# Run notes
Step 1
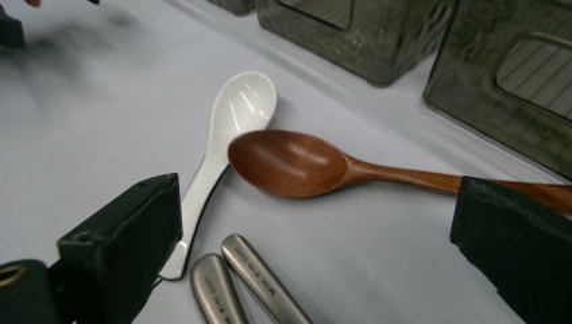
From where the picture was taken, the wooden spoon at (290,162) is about 16 centimetres away.
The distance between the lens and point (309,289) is 13 centimetres.
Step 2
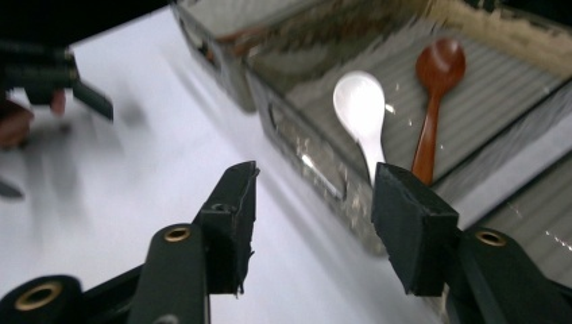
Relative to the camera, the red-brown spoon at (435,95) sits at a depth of 25 centimetres.
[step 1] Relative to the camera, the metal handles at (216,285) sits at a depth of 13 centimetres.
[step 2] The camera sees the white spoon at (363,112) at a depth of 25 centimetres.
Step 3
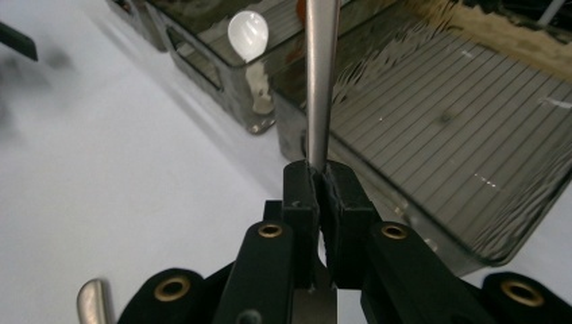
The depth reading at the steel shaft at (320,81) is 8 centimetres.
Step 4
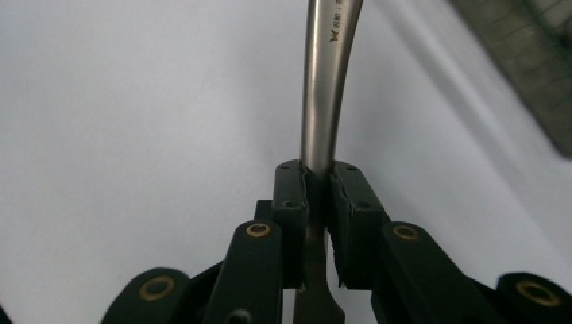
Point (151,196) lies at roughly 14 centimetres from the camera.
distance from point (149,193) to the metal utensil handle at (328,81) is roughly 10 centimetres
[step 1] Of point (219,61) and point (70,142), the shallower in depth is point (70,142).
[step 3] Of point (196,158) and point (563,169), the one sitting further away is point (196,158).
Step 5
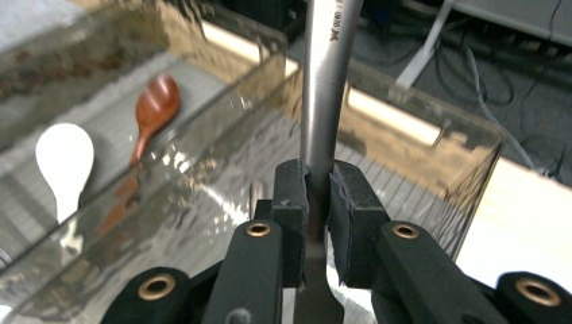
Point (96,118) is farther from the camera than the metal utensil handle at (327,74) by 22 centimetres.
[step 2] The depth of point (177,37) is 40 centimetres.
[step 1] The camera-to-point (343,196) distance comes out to 16 centimetres.
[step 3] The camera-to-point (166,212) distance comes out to 23 centimetres.
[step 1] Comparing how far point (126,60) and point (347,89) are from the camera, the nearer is point (347,89).
